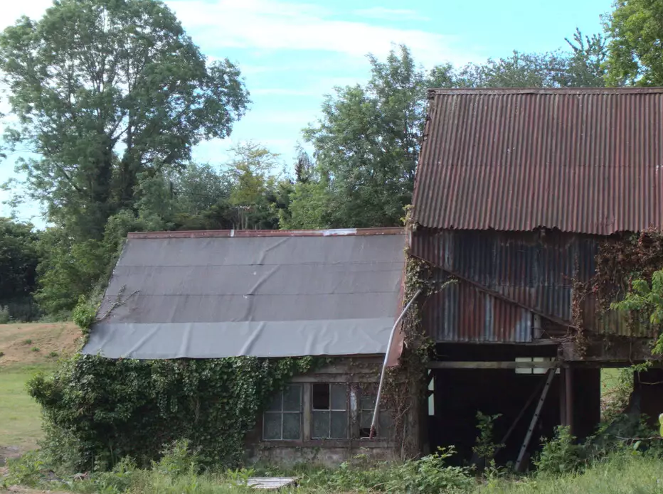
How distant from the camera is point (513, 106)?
20.5m

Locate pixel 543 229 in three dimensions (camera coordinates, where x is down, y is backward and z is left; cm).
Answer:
(-32, -1827, -377)

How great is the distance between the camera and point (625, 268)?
59.0ft

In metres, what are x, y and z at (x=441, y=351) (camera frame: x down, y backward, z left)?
(2.05, -20.00, -2.15)

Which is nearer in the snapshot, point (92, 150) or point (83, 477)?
point (83, 477)

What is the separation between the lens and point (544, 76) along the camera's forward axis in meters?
52.2

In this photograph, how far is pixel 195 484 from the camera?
13.8m

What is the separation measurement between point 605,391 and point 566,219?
9.28 m

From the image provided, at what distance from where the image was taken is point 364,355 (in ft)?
59.8

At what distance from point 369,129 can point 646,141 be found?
2048cm

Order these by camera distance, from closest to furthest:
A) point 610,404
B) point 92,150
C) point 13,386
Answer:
point 610,404 → point 13,386 → point 92,150

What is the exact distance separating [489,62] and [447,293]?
112 ft

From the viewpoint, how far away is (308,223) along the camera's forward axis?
133 ft

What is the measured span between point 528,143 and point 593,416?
6.22 meters

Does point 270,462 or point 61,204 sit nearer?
point 270,462

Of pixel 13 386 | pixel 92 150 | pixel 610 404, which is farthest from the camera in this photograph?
pixel 92 150

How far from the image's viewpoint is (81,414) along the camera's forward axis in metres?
18.4

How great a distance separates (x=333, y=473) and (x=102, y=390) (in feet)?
14.8

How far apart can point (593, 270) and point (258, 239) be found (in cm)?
705

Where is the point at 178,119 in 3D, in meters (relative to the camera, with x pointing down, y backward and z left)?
(-5.95, -47.86, 7.10)

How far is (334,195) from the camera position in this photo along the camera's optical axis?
39290 millimetres

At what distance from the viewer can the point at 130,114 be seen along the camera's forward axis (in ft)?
154
